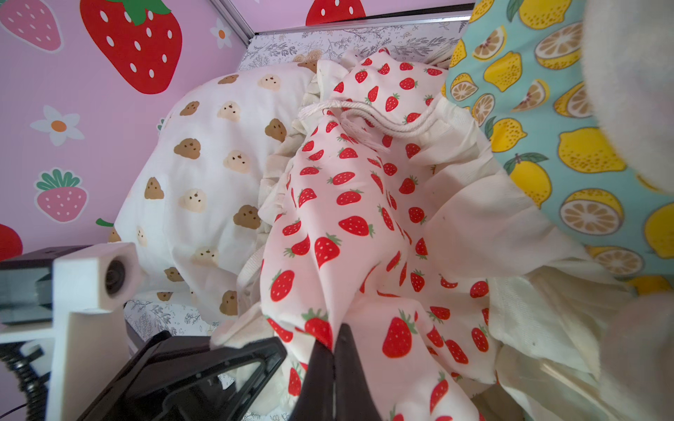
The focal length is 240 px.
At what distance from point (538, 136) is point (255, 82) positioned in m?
0.392

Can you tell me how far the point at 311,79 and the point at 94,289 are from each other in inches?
14.97

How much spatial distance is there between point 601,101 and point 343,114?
0.669 feet

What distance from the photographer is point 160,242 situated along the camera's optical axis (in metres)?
0.353

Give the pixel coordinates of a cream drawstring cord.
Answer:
(364, 109)

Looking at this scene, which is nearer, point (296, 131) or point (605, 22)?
point (605, 22)

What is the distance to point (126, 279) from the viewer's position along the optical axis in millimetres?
111

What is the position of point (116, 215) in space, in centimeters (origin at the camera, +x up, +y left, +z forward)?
(-1.3, 47.9, 52.0)

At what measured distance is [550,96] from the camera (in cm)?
12.9

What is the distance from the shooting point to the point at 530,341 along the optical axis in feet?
0.519

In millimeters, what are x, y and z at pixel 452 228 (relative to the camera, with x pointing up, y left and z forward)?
(-13, -90, 178)

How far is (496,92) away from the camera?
15.8 cm

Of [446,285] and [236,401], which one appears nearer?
[236,401]

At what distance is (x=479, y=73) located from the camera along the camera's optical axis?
164 millimetres

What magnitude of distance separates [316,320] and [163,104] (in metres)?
0.655

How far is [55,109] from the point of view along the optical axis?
0.412 m

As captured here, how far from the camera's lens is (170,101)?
55.5 cm

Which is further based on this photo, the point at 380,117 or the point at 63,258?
the point at 380,117
